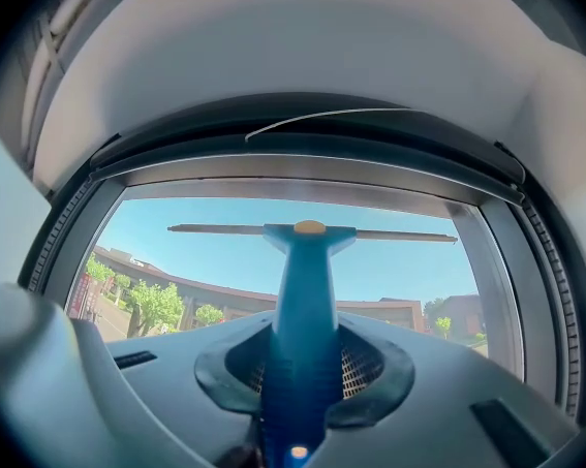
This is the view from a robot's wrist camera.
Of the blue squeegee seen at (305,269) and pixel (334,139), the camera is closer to the blue squeegee seen at (305,269).
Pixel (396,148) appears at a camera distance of 0.117 m.
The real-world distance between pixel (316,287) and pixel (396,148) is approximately 0.142 m.
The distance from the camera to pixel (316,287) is 0.090 m.
